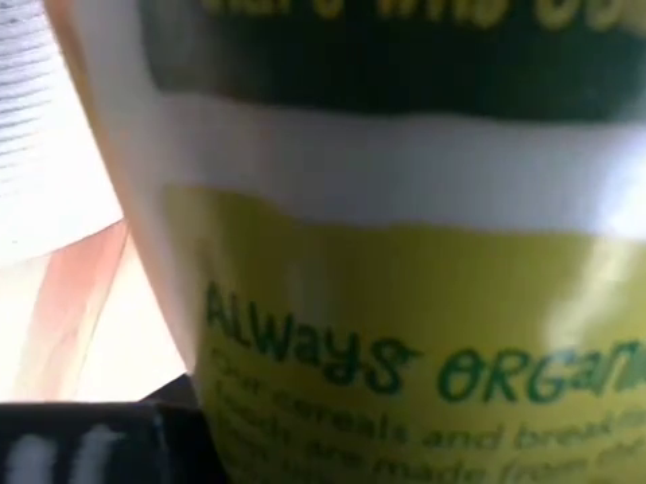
Estimate the camera's range to the point at (160, 354). (Unit: cm) Just the number.
Answer: 31.1
Camera distance of the cereal box located at (432, 270) (cm)? Just the number.
Answer: 5.0
Determine whether the point at (330, 79) is located at a distance greater than 3 cm from the camera.
Answer: Yes
the depth at the point at (381, 75) (cm)? Just the number.
Answer: 4.7
